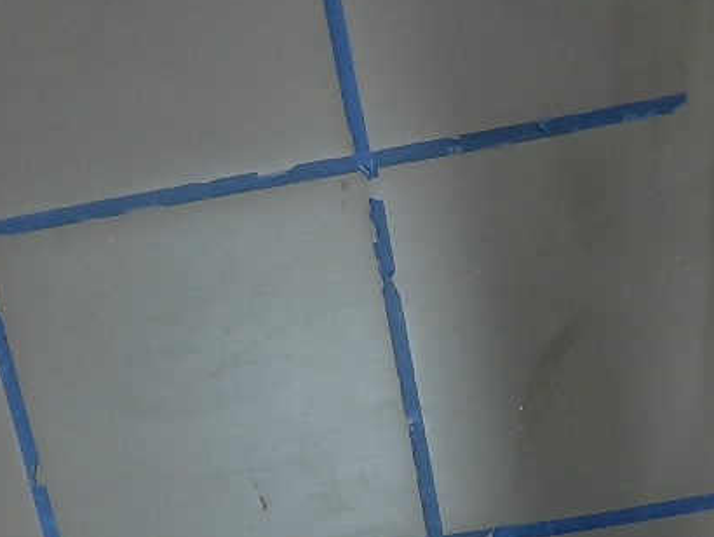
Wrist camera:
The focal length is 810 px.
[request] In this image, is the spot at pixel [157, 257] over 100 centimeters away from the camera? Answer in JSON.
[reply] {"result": false}
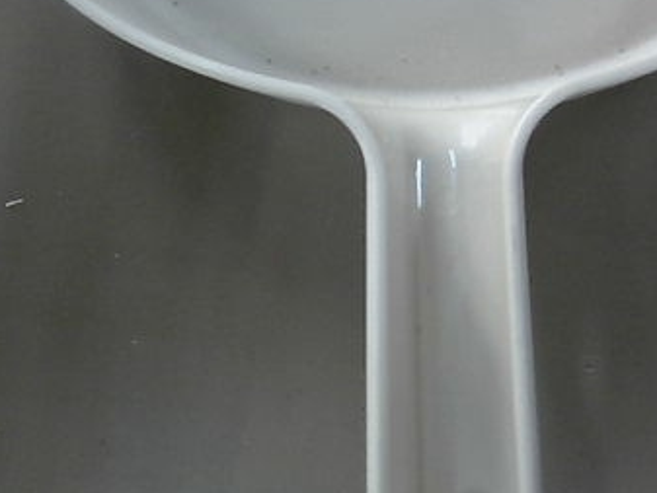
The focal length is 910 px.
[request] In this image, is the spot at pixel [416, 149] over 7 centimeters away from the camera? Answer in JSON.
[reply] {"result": true}
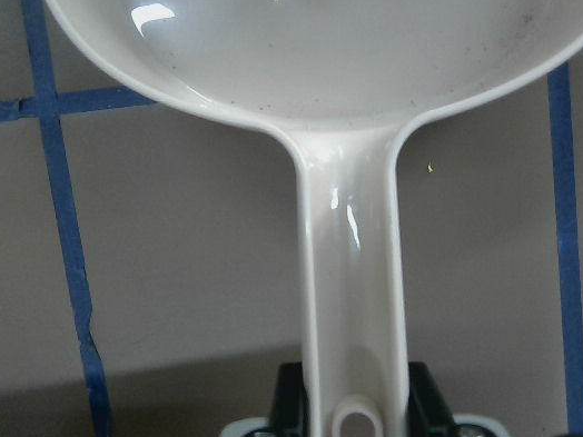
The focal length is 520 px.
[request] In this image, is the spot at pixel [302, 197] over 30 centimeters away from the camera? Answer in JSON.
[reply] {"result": false}
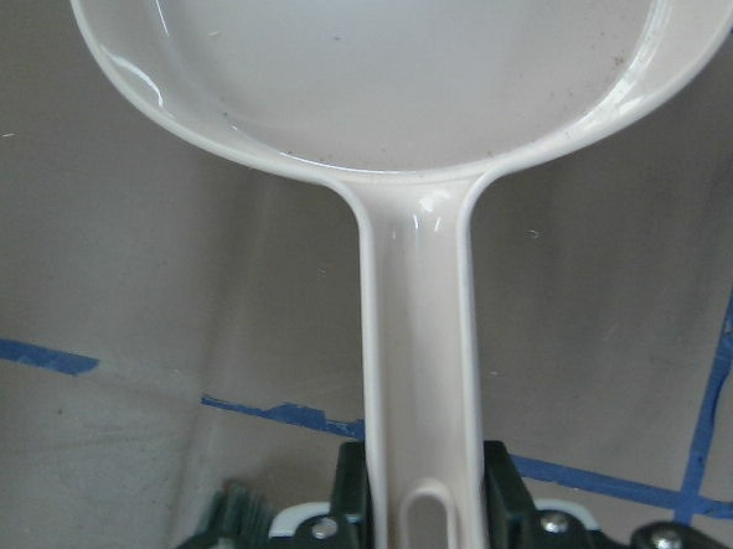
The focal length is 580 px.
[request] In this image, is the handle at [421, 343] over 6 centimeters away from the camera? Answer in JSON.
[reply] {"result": true}
